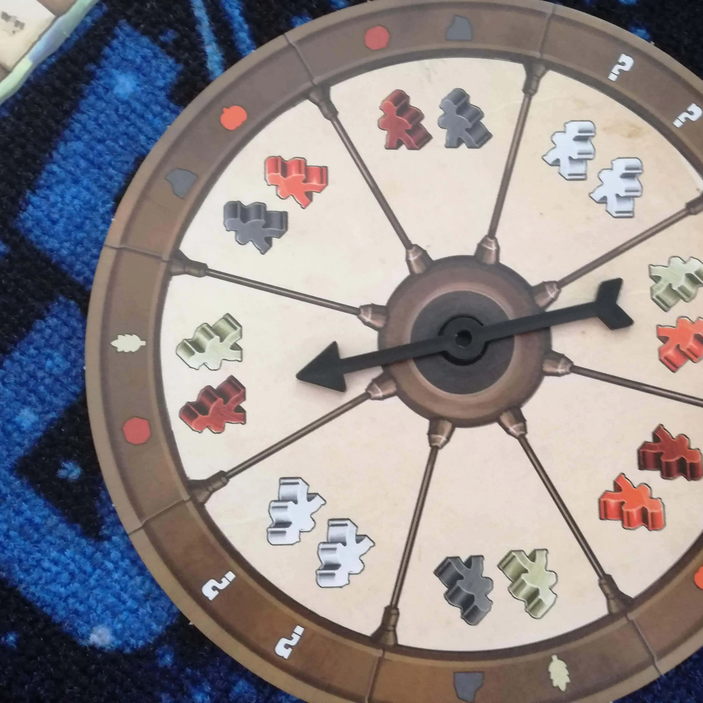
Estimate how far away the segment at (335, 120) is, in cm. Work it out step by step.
Edge pixels: (310, 92), (535, 92)
True span ≈ 6.7 cm
Apparent span = 535 - 310 = 225 px
Focal length ≈ 730 px
Distance from the camera = focal length · true span / apparent span = 730 · 6.7 / 225 = 21.7 cm
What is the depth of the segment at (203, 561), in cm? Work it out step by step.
Edge pixels: (144, 522), (359, 701)
True span ≈ 7.7 cm
Apparent span = √((359 - 144)² + (701 - 522)²) = 280 px
Distance from the camera = focal length · true span / apparent span = 730 · 7.7 / 280 = 20.1 cm
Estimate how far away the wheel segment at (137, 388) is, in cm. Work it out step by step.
Edge pixels: (106, 244), (133, 531)
True span ≈ 8.2 cm
Apparent span = √((133 - 106)² + (531 - 244)²) = 288 px
Distance from the camera = focal length · true span / apparent span = 730 · 8.2 / 288 = 20.8 cm
